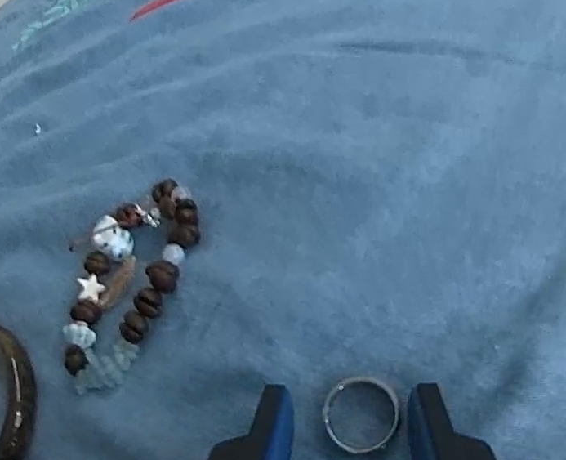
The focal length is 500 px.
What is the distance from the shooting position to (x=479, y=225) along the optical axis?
0.140m

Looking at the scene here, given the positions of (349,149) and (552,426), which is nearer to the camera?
(552,426)

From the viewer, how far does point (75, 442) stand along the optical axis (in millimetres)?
144

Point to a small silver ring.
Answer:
[361, 413]

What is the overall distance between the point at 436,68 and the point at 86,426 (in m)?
0.186

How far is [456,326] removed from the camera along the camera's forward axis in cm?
12.4

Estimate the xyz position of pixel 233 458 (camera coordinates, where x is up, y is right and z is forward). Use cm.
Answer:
(-4.3, -1.0, 8.7)

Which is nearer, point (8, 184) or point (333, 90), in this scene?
point (333, 90)

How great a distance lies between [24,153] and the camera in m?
0.263

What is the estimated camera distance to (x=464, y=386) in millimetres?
115

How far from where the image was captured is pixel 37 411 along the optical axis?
6.19 inches

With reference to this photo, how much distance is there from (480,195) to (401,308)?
4.5 cm

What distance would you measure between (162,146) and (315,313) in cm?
11.2

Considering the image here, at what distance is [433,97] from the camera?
17.9cm

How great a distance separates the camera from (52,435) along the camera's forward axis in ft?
0.490

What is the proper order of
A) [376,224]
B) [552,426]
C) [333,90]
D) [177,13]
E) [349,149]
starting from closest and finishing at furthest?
[552,426] → [376,224] → [349,149] → [333,90] → [177,13]

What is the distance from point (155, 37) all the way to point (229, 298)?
20.9 centimetres

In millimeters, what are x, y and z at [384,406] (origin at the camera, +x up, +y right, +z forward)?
(-45, 25, 119)
